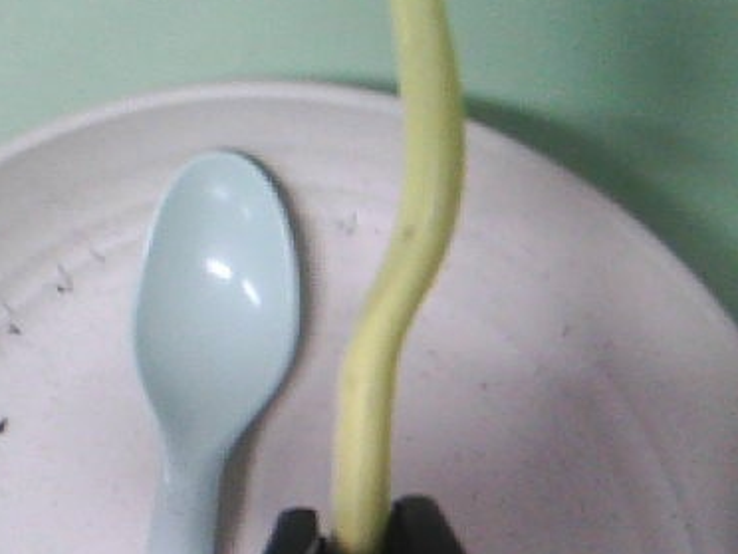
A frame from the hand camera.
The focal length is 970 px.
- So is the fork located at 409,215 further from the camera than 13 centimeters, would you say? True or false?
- True
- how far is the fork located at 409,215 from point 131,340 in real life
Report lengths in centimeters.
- About 6.0 centimeters
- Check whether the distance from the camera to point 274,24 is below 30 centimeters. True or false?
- True
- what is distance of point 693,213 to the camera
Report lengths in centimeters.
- About 18.2 centimeters
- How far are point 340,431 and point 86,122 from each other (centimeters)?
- About 8.6 centimeters
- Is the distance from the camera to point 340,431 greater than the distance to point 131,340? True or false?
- False
